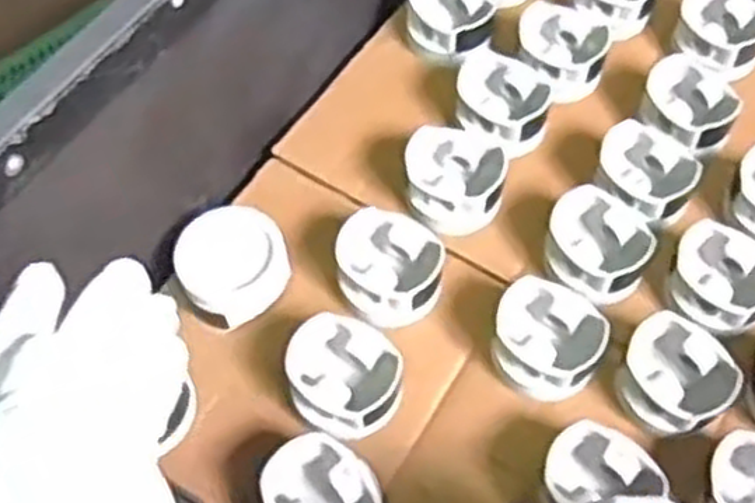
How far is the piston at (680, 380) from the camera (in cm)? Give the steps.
Opposite edges: (632, 333), (731, 407)
Actual span ≈ 8.6 cm
Span in pixels = √((731 − 632)² + (407 − 333)²) = 124 px
Focal length ≈ 980 px
Distance from the camera = focal length × actual span ÷ span in pixels = 980 × 8.6 ÷ 124 = 68.0 cm
